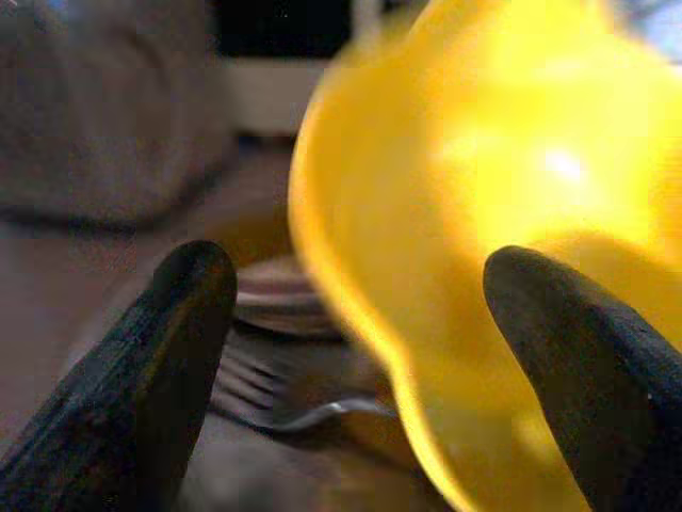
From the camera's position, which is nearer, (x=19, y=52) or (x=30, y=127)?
(x=19, y=52)

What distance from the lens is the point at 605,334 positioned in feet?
0.217

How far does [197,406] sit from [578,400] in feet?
0.210

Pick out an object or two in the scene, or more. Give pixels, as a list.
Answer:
- fork (293, 401)

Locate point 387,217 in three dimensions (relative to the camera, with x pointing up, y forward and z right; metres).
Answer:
(0.011, 0.131, 0.013)

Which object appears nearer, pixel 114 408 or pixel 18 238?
pixel 114 408

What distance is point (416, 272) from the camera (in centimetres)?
12.3

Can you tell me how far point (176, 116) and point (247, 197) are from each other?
0.214 ft

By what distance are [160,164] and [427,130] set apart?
5.16 inches

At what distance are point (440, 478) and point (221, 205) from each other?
0.669ft

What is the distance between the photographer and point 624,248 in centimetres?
13.6

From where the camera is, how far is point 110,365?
0.061 m

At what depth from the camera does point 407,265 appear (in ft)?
0.406

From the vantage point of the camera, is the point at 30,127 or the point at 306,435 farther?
the point at 30,127

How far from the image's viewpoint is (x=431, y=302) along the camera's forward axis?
11.3cm

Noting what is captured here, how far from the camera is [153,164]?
20.4 cm

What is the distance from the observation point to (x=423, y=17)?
0.412 ft

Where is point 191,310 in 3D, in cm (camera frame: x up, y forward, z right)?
(-1.0, 7.4, -2.7)
